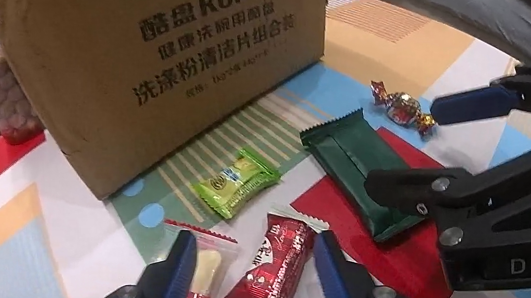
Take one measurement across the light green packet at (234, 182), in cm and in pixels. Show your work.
Real size ≈ 4.5 cm
Edges: (206, 205), (264, 159)
Apparent size = √((264 − 206)² + (205 − 159)²) = 74 px
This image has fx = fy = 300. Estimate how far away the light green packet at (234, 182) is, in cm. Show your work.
Distance from the camera = focal length × real size / apparent size = 300 × 4.5 / 74 = 18.2 cm
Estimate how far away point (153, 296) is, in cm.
7.6
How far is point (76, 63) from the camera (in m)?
0.122
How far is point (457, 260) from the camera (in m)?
0.065
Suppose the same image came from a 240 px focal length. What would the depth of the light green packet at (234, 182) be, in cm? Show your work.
Distance from the camera = focal length × real size / apparent size = 240 × 4.5 / 74 = 14.6 cm
